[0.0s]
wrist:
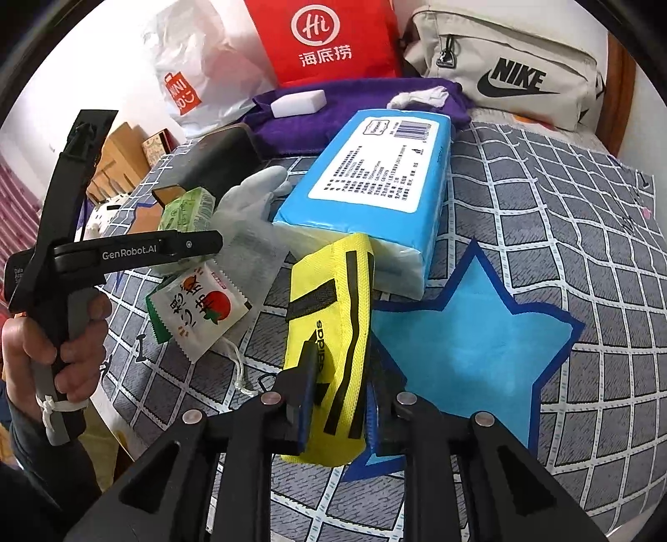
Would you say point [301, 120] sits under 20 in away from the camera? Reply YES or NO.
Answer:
YES
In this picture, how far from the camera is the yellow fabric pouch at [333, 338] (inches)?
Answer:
4.0 in
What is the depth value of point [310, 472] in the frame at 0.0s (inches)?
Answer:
4.5 in
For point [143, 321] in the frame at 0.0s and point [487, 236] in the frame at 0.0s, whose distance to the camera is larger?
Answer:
point [143, 321] in the frame at 0.0s
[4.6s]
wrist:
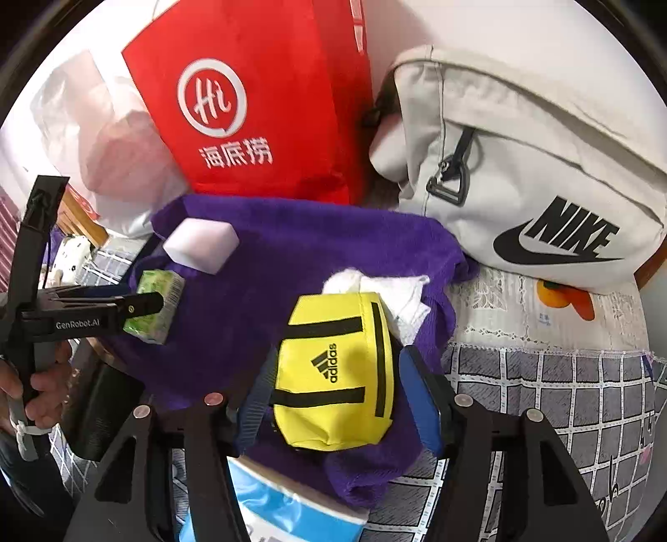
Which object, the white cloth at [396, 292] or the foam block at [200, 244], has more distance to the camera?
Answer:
the foam block
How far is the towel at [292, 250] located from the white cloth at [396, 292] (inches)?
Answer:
4.6 in
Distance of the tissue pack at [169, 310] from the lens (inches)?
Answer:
8.4 in
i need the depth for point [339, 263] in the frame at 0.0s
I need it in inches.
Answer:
4.4 in
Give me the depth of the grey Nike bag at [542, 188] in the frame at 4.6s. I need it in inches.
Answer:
5.1 in
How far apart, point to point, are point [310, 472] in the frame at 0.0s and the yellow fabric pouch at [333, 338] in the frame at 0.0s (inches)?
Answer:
3.4 in
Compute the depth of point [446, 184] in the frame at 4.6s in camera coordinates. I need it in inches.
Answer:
6.9 in
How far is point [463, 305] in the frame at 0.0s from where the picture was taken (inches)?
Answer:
5.8 in
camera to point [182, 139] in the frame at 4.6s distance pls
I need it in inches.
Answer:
8.3 in
